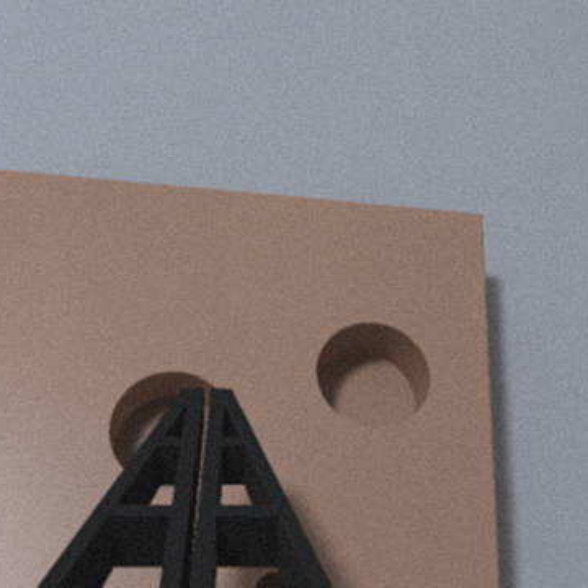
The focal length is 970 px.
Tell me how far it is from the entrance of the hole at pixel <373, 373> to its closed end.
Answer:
1.6 cm
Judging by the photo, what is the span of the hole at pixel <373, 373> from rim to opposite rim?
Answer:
2.4 cm
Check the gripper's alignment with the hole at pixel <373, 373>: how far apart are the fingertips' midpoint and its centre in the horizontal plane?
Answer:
4.0 cm
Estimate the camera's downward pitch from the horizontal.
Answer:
61°
